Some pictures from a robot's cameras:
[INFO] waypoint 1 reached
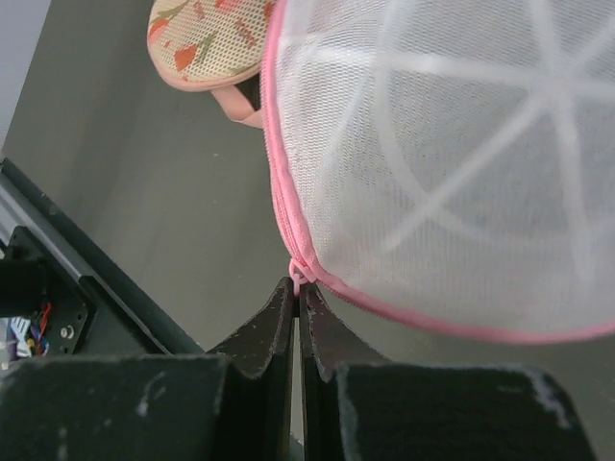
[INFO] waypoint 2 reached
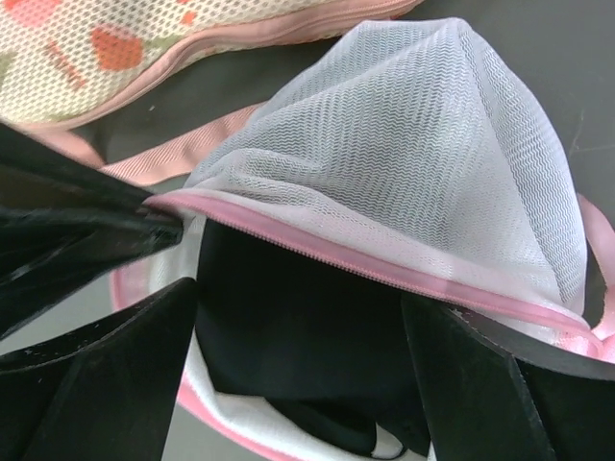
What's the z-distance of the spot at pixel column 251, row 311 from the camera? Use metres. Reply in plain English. Maybe 0.146 metres.
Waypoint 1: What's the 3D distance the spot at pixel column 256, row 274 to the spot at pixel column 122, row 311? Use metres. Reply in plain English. Around 0.175 metres.
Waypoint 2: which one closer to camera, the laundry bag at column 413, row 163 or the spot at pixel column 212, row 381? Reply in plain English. That would be the laundry bag at column 413, row 163.
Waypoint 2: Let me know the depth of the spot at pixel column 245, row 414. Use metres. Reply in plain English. The camera is 0.153 metres from the spot at pixel column 245, row 414.
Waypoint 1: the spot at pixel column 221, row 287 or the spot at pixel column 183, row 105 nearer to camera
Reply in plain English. The spot at pixel column 221, row 287 is the nearer one.
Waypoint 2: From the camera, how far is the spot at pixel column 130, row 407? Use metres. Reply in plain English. It's roughly 0.090 metres from the lens.
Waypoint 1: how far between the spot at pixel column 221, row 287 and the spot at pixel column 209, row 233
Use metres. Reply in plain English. Looks like 0.046 metres.
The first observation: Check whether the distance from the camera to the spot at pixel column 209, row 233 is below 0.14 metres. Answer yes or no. no
